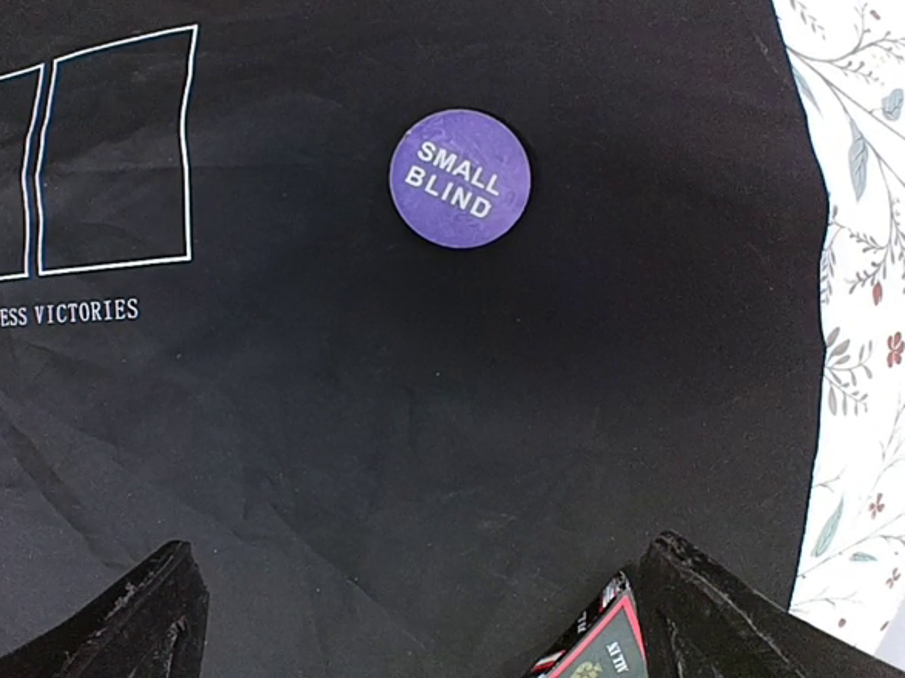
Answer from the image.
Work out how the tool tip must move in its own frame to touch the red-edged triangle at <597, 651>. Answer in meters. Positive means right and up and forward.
[+0.071, -0.108, +0.031]
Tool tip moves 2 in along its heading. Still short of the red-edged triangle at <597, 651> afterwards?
no
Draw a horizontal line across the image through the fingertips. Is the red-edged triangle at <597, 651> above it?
no
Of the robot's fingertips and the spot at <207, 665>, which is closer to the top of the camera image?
the robot's fingertips
